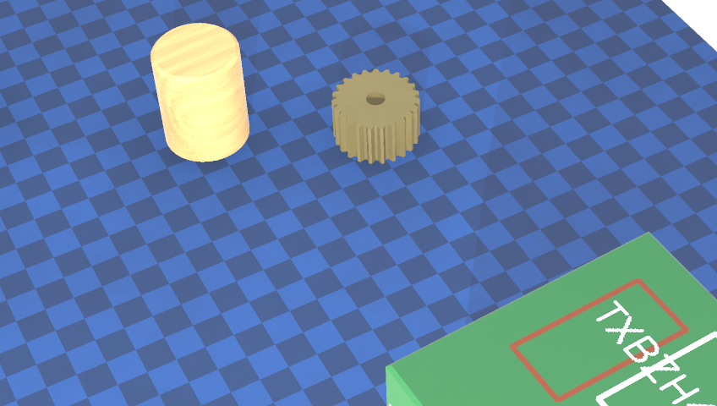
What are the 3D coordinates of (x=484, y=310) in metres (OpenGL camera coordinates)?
(0.047, -0.040, -0.531)

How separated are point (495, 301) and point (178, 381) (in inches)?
4.77

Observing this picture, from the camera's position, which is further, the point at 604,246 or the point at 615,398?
the point at 604,246

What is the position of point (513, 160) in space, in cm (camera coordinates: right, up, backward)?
(6.4, 1.7, -58.3)

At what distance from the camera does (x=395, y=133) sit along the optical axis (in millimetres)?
577

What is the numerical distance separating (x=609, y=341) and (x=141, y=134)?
372 millimetres

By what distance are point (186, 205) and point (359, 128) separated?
0.250 ft

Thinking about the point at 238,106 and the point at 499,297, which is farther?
the point at 238,106

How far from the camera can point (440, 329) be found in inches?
20.69

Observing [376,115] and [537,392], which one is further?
[376,115]

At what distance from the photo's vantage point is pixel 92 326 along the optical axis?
53.2 cm

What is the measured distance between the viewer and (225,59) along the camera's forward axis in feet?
1.838

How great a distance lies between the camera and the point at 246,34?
64.2 cm

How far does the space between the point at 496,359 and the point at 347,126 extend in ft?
1.060

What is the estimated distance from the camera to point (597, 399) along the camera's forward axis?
25.1 cm

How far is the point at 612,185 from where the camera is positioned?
0.572 metres

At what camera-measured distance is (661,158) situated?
58.1 centimetres
